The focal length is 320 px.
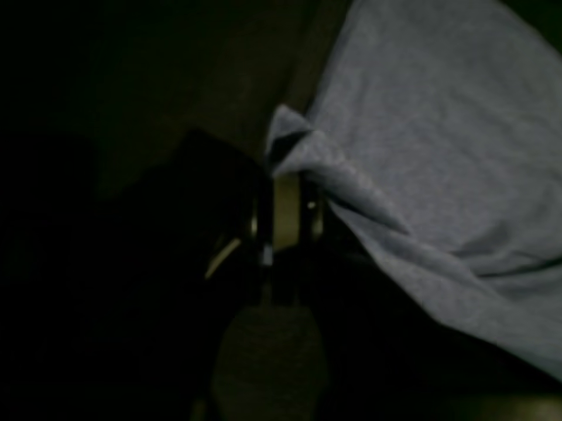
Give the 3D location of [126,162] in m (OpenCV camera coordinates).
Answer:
(-0.092, -0.028, 0.188)

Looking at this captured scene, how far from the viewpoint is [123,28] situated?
0.209 meters

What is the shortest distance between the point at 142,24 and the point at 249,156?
4.53 inches

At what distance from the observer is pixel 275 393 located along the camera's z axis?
18.2cm

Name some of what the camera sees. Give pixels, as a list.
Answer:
- t-shirt (483, 176)

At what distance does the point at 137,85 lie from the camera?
0.664ft

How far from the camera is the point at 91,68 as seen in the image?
0.195 m

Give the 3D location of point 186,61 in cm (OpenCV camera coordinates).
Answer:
(-6.5, -10.3, 21.8)

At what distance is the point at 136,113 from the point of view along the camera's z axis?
197 mm

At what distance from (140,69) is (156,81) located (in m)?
0.012

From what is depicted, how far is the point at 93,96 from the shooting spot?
191mm

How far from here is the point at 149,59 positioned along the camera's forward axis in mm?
210

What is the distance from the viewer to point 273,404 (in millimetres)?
180

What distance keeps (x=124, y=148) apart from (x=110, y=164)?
0.042 feet

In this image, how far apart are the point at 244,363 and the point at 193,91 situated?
0.576 feet
